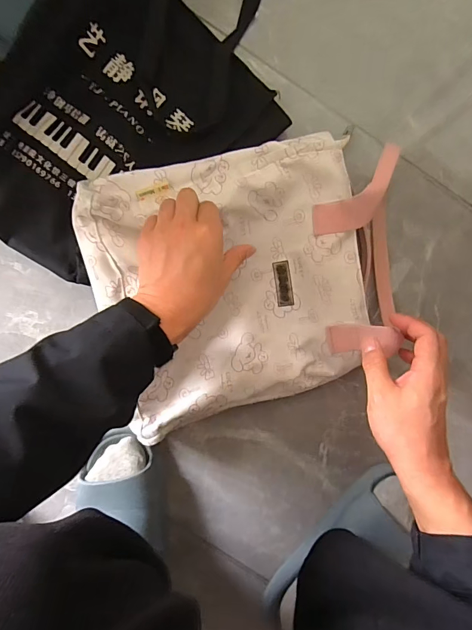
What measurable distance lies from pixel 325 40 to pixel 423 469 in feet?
1.714

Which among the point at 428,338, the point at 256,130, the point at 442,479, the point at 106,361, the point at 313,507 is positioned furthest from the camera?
the point at 313,507

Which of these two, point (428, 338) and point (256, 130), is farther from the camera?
point (256, 130)

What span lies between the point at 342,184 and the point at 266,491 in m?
0.426

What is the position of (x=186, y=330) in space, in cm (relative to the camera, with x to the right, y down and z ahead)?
(-4.8, 1.6, 37.8)

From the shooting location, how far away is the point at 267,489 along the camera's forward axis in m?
0.554

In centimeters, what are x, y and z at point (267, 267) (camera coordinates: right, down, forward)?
(4.1, -6.2, 50.3)

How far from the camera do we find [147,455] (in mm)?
523

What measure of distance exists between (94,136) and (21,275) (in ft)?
0.693

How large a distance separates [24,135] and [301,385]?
0.467 meters

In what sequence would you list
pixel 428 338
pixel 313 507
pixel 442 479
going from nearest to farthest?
pixel 442 479 < pixel 428 338 < pixel 313 507

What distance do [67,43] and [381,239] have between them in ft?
1.505

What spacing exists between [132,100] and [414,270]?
43.8 centimetres

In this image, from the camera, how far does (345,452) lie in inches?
21.83

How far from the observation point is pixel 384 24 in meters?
0.495

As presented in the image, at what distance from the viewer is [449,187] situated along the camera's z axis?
522mm

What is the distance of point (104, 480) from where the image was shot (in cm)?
51.0

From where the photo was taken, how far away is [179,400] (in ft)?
1.587

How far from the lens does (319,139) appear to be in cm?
46.8

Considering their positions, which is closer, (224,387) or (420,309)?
(224,387)

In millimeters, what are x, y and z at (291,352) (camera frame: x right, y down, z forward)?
(72, 49, 499)

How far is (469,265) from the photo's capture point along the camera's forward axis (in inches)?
21.03
